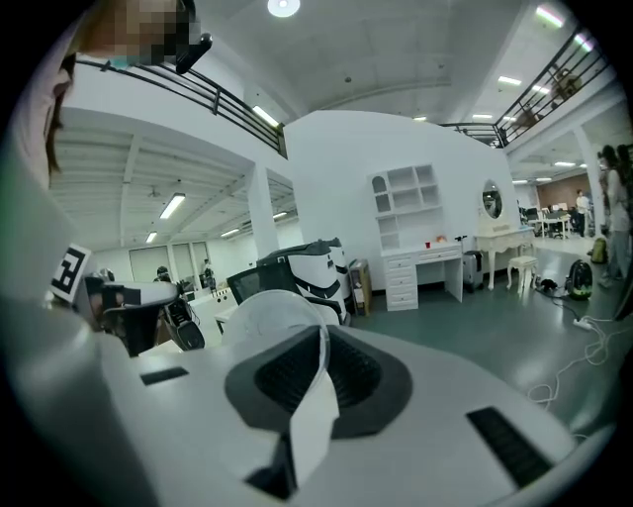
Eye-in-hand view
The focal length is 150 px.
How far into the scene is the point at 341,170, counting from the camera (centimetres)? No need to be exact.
225 centimetres
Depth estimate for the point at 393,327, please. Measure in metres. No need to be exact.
1.42 metres
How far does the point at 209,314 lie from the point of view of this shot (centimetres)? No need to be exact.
281 centimetres
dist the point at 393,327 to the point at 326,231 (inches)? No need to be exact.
68 inches
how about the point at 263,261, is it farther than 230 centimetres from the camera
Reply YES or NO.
NO
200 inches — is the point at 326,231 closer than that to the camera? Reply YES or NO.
YES
